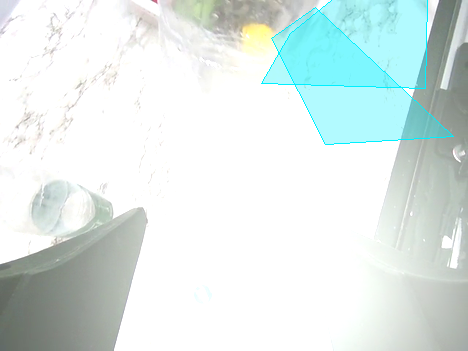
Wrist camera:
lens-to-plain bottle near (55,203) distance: 0.26 m.
